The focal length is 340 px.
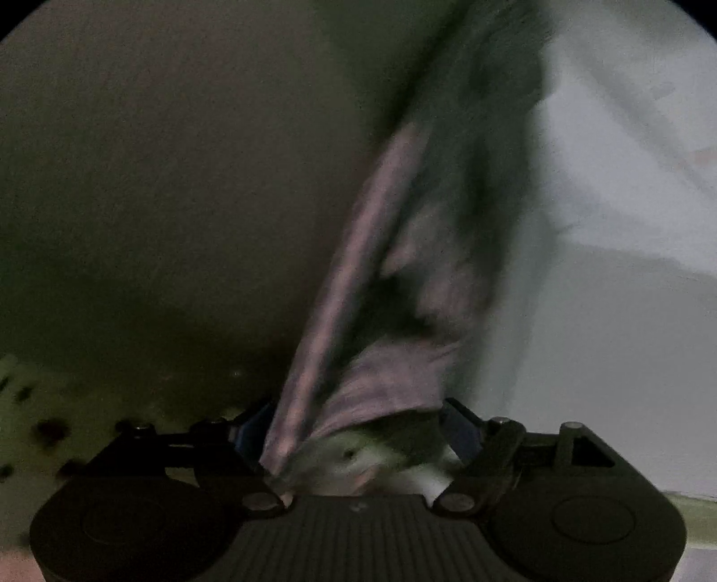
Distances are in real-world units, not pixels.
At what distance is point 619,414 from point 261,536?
3.331ft

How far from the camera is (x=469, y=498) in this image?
0.06 m

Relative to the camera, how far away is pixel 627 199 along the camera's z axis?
1.894 feet

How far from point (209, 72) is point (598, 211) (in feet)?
3.04

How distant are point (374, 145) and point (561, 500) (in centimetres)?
15.8

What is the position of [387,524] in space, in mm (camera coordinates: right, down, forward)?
(4, 40, 57)

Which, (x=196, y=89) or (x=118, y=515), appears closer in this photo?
(x=118, y=515)

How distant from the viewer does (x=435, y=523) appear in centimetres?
5.7

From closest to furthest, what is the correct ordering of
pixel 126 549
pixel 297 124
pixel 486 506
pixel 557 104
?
pixel 126 549, pixel 486 506, pixel 297 124, pixel 557 104

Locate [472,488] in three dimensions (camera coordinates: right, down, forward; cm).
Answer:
(2.4, 3.7, 6.5)

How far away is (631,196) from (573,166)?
0.564 feet

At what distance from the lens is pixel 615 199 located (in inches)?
23.97

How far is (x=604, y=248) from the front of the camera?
0.84 metres

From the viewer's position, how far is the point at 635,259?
0.79 m

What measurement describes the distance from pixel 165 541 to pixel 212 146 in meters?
0.10

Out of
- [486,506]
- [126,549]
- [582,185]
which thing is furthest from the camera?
[582,185]

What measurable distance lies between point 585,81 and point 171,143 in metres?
0.64

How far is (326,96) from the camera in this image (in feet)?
0.37

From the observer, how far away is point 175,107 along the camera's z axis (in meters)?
0.07

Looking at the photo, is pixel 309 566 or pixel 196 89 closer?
pixel 309 566

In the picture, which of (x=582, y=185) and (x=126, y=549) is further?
(x=582, y=185)

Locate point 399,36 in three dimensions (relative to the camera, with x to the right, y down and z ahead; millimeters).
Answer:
(19, -158, 135)

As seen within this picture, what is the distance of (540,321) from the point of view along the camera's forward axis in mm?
912
